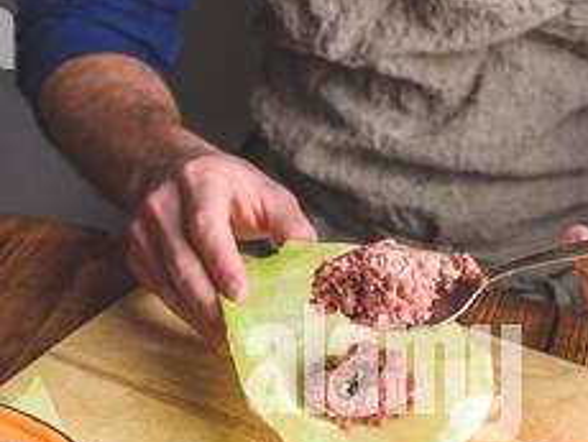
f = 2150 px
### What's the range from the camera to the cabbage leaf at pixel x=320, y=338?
About 46.2in from the camera.

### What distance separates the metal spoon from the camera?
I'd estimate 43.1in.

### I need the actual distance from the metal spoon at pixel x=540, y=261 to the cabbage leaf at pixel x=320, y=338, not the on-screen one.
My estimate is 5.7in.

